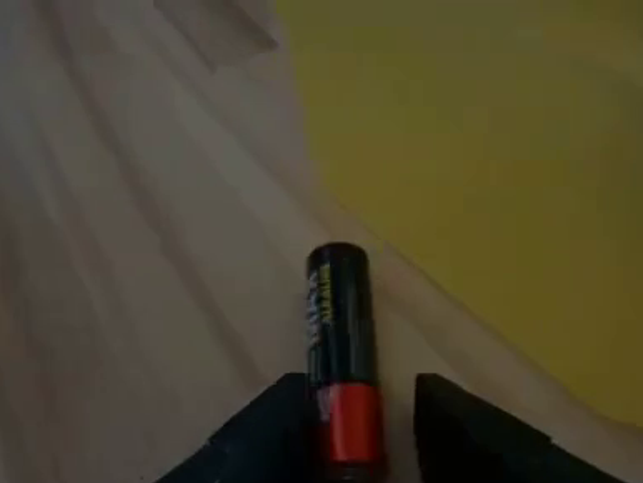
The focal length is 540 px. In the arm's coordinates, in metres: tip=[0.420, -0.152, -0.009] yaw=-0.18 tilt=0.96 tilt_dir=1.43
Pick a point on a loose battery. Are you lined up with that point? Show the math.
Loose battery: at (338, 353)
Spot straight below the gripper: (359, 393)
Error right in the picture ≈ -0.003 m
Error up in the picture ≈ 0.002 m
Picture right, in the arm's axes = (cos(yaw), sin(yaw)) = (cos(-0.18), sin(-0.18)) = (0.984, -0.179)
Picture up, in the arm's axes = (-sin(yaw), cos(yaw)) = (0.179, 0.984)
Move = error right × picture right + error up × picture up = -0.003 × (0.984, -0.179) + 0.002 × (0.179, 0.984) = (-0.003, 0.003) m
New position = tip + move = (0.420, -0.152) + (-0.003, 0.003) = (0.417, -0.149) m
Distance to move = √((-0.003)² + 0.003²) = 0.004 m
Lined up (within 0.02 m)? 0.004 < 0.02, so yes
